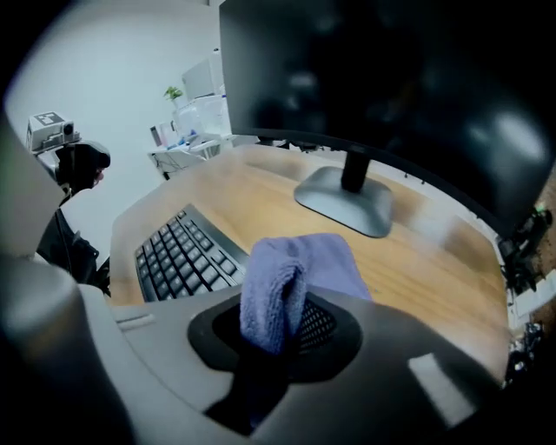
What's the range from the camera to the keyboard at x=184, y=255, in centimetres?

The depth is 14.3 cm.

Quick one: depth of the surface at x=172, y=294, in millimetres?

108 mm, roughly.

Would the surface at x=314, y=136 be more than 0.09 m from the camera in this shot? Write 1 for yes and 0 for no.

1

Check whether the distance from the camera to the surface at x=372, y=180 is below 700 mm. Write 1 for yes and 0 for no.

1

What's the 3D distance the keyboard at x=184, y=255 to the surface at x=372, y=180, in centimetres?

About 39.6 cm.

